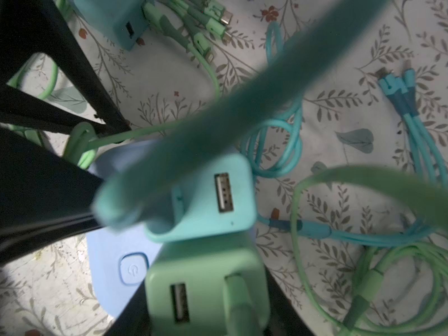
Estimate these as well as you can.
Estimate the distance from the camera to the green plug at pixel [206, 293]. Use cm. About 6.2 centimetres
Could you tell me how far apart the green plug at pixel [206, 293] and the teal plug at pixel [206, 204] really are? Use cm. About 2.7 centimetres
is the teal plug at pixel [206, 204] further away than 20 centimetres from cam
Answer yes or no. No
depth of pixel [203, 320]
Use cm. About 6.2 centimetres
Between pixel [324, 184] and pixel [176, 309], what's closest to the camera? Pixel [176, 309]
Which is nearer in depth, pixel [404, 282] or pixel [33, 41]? Pixel [33, 41]
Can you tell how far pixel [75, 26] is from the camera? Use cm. About 13.6 centimetres
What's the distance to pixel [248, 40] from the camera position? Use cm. About 15.1 centimetres
